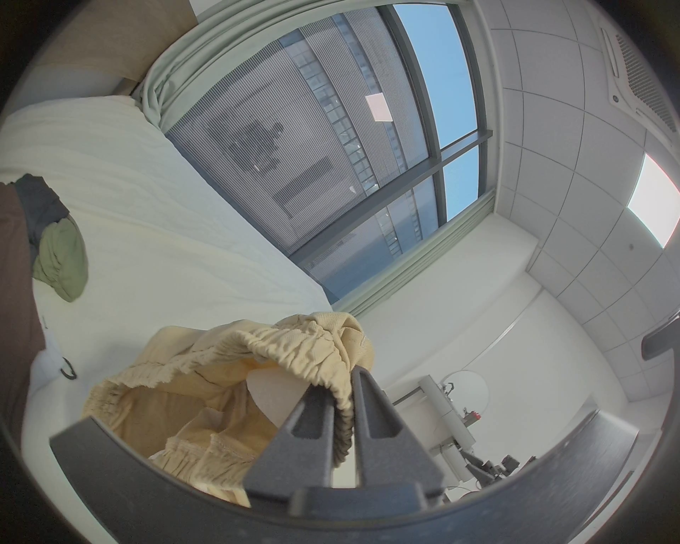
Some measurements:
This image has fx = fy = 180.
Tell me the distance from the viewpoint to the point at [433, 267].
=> ~2.16m.
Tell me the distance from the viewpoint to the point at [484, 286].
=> ~1.85m.
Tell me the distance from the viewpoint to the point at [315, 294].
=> ~1.38m.
